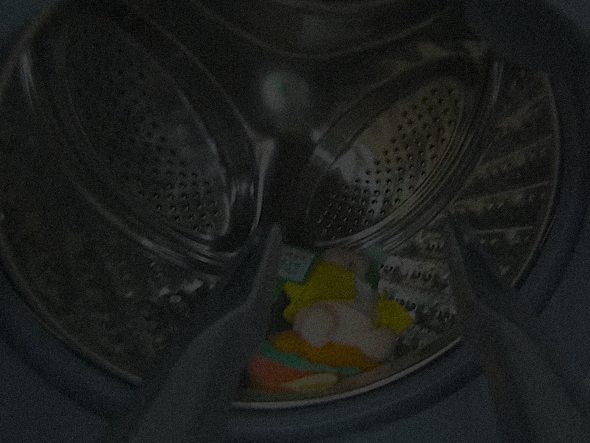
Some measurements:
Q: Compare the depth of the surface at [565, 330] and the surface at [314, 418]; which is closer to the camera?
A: the surface at [565, 330]
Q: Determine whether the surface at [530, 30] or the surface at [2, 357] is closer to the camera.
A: the surface at [530, 30]
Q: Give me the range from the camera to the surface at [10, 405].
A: 203 mm
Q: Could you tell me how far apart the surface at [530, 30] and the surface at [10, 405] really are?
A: 263 mm
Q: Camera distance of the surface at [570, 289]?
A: 222 mm
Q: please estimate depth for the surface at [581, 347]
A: 211 mm
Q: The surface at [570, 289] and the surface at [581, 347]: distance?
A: 33 mm
